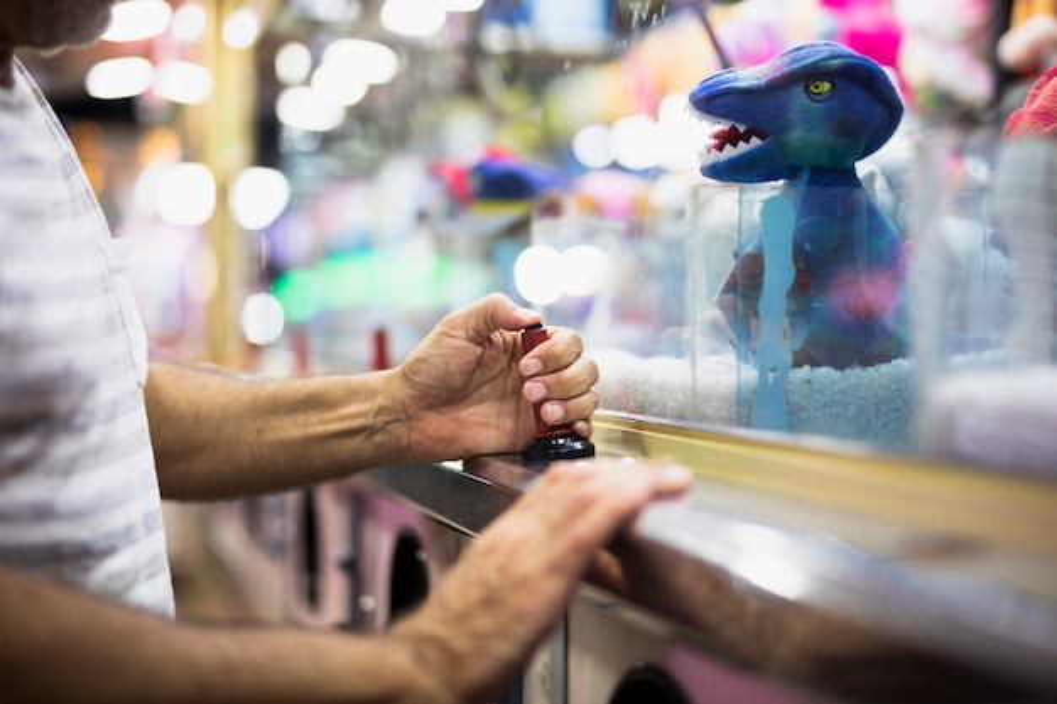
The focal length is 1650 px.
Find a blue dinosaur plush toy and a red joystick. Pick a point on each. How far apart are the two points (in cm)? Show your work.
Blue dinosaur plush toy: at (811, 208), depth ~ 111.1 cm
Red joystick: at (546, 433), depth ~ 119.0 cm
Difference in the image plane ~ 23.6 cm
Depth difference = 119.0 - 111.1 = 7.9 cm
Total distance = sqrt(difference in the image plane**2 + depth difference**2) = sqrt(23.6**2 + 7.9**2) = 24.9 cm
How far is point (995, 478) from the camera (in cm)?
85.2
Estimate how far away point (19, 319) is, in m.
1.006
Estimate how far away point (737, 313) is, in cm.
112.2
